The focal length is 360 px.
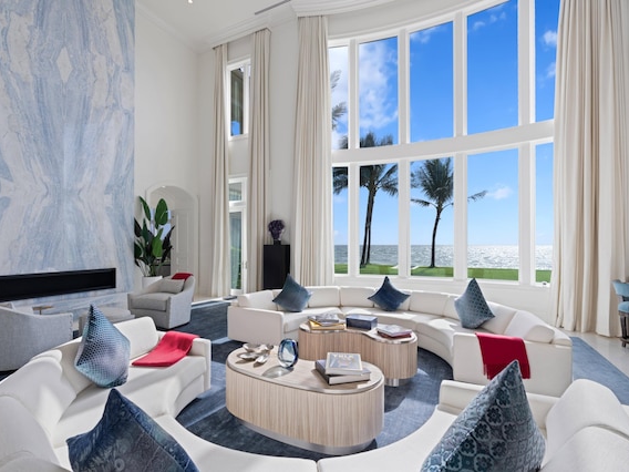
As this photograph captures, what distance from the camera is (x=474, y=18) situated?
20.9 ft

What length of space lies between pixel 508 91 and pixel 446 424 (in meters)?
6.06

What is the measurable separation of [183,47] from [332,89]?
12.4 ft

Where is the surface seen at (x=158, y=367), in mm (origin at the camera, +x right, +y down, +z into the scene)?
(-1092, 919, 2452)

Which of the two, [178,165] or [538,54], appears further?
[178,165]

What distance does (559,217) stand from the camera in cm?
542

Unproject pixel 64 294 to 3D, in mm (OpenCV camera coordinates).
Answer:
(-3974, 924, 5496)

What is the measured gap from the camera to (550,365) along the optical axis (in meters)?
2.85

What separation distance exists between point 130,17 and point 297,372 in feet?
23.7

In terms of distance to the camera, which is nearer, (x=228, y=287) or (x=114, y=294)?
(x=114, y=294)

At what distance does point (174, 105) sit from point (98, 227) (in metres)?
3.50

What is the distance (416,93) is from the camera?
6835 mm

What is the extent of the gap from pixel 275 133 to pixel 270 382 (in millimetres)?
6218

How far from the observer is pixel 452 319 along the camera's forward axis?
4.27m

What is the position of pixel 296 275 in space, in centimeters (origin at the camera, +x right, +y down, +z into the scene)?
(-37, 78, 710)

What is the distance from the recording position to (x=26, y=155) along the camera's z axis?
16.3ft

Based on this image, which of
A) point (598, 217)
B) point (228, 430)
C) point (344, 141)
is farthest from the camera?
point (344, 141)

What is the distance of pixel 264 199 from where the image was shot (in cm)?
760

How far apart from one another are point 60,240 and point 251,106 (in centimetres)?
457

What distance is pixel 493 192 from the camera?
245 inches

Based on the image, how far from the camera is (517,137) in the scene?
580 cm

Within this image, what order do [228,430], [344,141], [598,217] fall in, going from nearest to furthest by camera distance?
[228,430] → [598,217] → [344,141]
